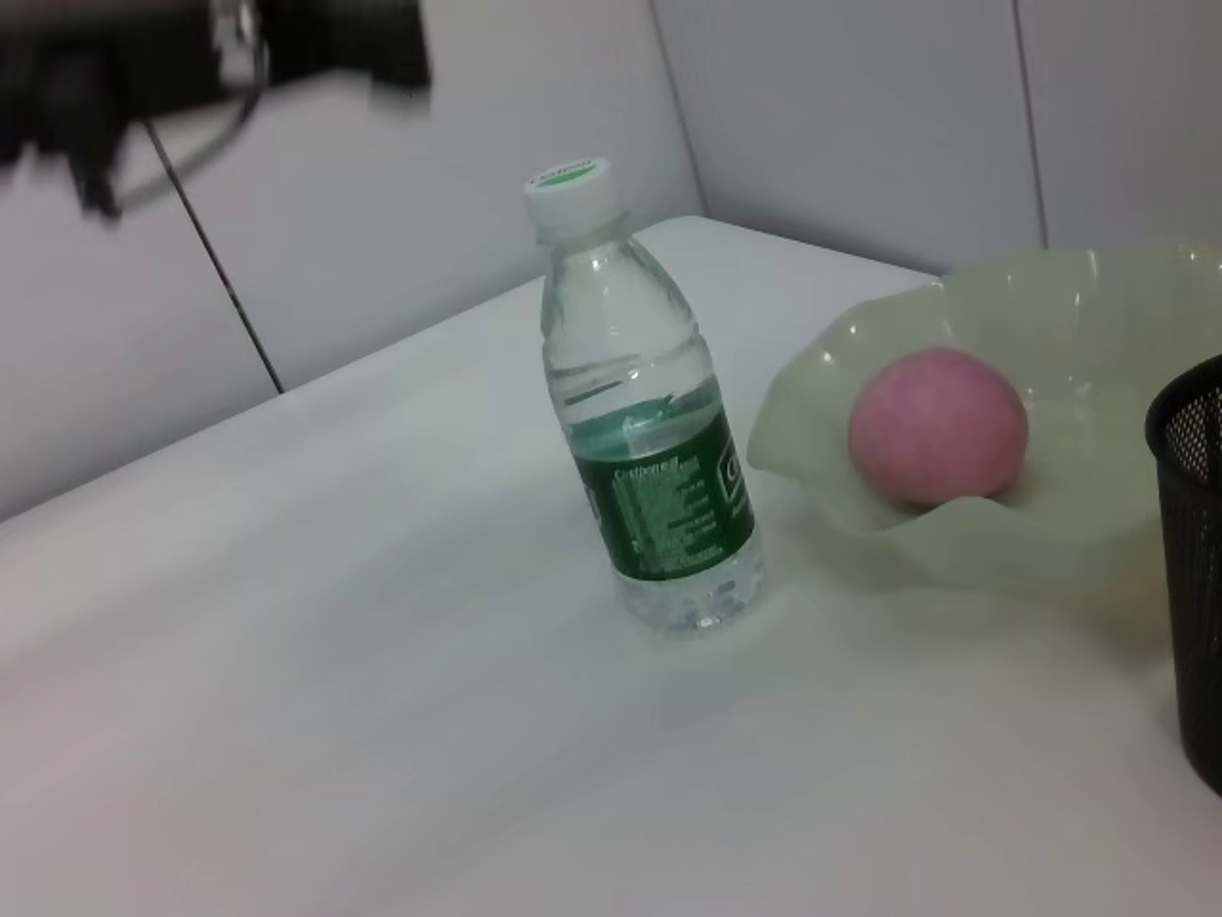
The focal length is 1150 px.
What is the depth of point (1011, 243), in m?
0.594
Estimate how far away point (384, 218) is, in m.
0.824
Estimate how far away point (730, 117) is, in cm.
81.3
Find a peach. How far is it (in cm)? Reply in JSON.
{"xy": [938, 423], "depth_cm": 42.8}
